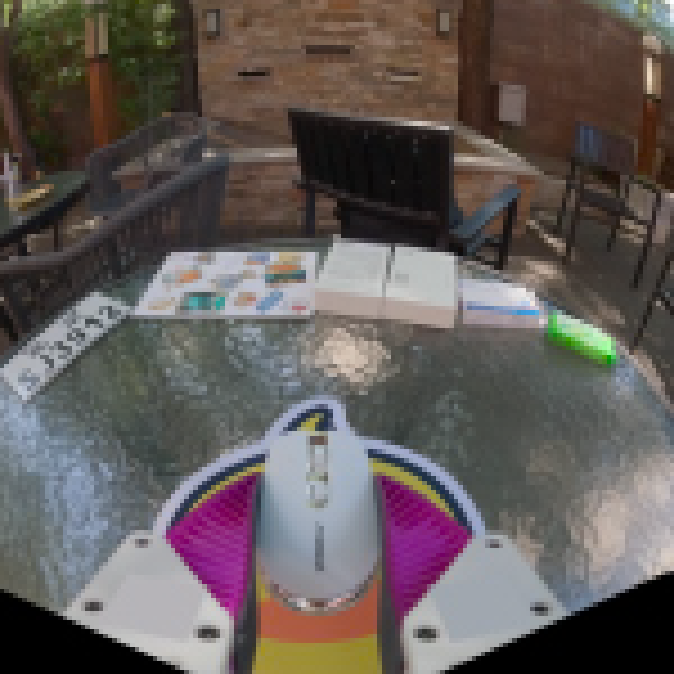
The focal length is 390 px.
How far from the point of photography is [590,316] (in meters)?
1.70

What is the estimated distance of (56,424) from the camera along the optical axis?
0.29 metres

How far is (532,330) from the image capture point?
16.01 inches

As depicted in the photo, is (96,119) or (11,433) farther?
(96,119)

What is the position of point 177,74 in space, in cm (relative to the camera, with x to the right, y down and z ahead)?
(-146.5, -248.0, 285.4)

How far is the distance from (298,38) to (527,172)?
2.55 m

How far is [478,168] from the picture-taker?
2059mm

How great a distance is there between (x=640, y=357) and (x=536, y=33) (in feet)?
12.36

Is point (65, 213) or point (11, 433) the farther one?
point (65, 213)

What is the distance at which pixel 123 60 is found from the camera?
2.34 m

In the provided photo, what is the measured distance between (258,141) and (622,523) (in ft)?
11.97

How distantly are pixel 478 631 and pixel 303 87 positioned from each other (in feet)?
13.44

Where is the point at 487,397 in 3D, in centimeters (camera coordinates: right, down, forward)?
(13.5, 5.4, 33.2)

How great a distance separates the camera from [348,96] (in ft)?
11.01

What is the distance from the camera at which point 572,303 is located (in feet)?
5.85

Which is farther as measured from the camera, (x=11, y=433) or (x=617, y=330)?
(x=617, y=330)

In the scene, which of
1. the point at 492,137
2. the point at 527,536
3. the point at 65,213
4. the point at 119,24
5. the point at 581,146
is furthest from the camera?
the point at 492,137

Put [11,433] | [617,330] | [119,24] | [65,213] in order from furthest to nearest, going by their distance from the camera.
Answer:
[119,24], [617,330], [65,213], [11,433]

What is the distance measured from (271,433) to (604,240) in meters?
3.17

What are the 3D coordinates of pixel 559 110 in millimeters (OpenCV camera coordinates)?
(2634, -2602, 3423)

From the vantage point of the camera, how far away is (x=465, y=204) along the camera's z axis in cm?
221.3

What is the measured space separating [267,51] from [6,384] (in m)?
3.91

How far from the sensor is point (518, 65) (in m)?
3.15
